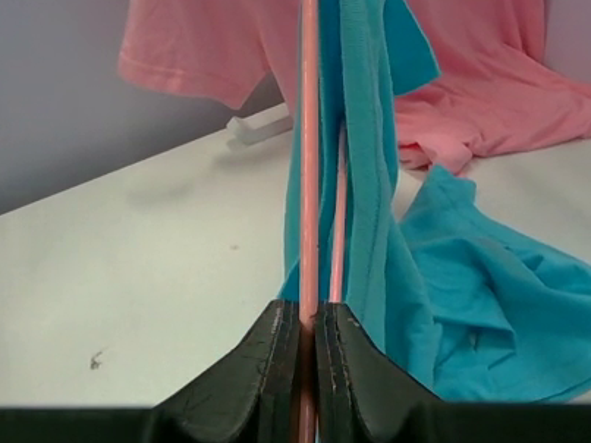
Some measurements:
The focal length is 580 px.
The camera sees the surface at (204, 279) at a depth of 53 centimetres.
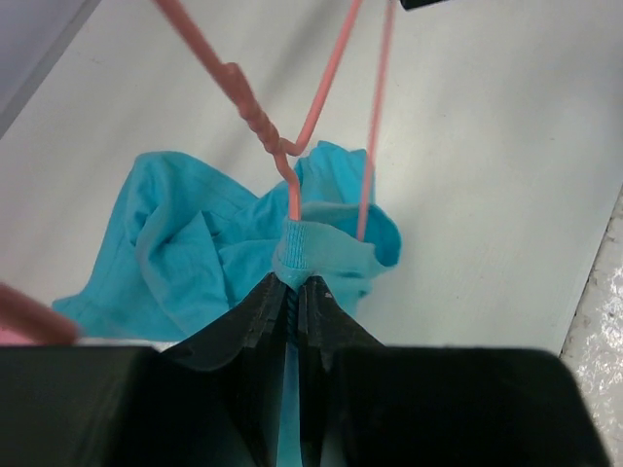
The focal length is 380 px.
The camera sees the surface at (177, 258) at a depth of 40 centimetres.
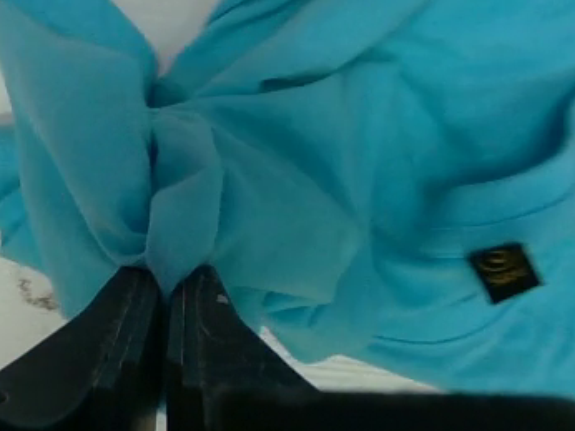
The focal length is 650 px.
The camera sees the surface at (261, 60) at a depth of 20 centimetres.
